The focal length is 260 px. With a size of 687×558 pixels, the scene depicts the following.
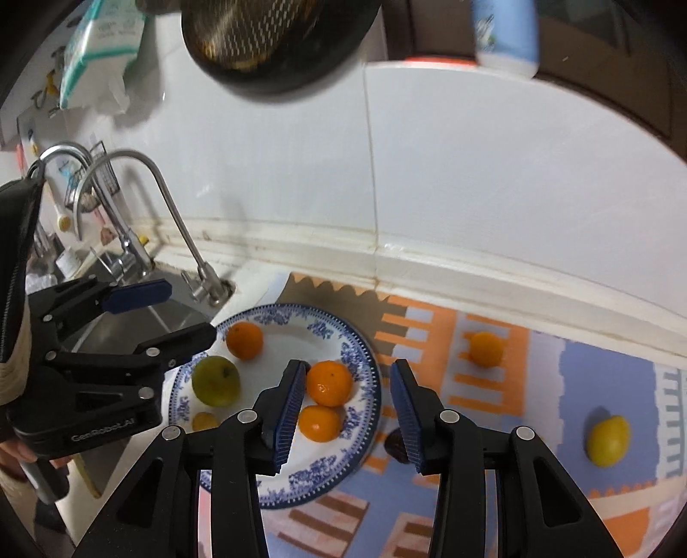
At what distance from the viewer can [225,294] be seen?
0.358 metres

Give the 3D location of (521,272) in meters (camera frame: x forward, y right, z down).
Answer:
(0.244, 0.190, -0.025)

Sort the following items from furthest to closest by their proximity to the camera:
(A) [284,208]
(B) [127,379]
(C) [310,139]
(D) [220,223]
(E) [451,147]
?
(D) [220,223]
(A) [284,208]
(C) [310,139]
(E) [451,147]
(B) [127,379]

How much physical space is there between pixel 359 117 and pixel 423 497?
1.070 ft

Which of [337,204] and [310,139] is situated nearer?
[310,139]

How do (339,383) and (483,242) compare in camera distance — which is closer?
(339,383)

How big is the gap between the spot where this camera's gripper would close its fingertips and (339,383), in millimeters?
81

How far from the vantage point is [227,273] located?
379 millimetres

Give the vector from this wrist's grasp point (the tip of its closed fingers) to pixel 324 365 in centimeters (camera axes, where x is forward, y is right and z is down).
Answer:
(8.4, -2.0, 2.1)

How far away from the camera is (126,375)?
0.269ft

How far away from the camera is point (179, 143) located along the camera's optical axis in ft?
0.959

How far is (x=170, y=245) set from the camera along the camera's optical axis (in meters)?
0.482

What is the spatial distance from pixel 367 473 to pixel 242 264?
33.7 cm

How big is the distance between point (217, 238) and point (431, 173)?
1.138 feet

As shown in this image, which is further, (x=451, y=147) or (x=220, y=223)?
(x=220, y=223)

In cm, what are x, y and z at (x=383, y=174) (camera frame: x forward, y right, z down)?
(23.8, 3.5, -11.8)

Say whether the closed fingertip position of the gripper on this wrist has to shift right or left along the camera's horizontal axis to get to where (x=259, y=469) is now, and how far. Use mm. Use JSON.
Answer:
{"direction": "left", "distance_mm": 26}

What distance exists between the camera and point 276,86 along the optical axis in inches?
7.35

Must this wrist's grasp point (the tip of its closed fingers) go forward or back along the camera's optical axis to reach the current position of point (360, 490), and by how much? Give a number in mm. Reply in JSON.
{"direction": "forward", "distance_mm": 37}

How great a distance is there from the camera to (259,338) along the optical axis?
257 mm

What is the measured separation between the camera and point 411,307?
0.284 m

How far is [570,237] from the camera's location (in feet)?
0.622

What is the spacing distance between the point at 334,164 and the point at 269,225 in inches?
5.72

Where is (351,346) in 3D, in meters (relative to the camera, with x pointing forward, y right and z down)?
(0.250, 0.004, 0.049)

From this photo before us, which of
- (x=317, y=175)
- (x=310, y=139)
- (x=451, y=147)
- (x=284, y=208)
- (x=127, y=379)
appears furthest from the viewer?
(x=284, y=208)

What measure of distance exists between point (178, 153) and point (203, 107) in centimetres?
11.0

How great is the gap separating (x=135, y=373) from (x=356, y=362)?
0.185 m
